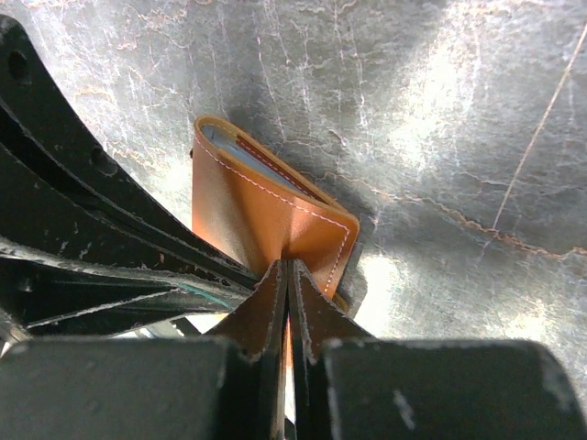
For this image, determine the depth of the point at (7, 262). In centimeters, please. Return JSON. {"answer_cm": 10.6}
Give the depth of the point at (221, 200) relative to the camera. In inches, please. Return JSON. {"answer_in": 6.2}
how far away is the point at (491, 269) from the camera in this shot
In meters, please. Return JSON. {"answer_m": 0.108}
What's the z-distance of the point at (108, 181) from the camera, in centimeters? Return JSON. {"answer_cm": 11.6}
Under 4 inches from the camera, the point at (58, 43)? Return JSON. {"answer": false}
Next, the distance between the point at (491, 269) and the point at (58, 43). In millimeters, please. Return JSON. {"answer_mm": 269}
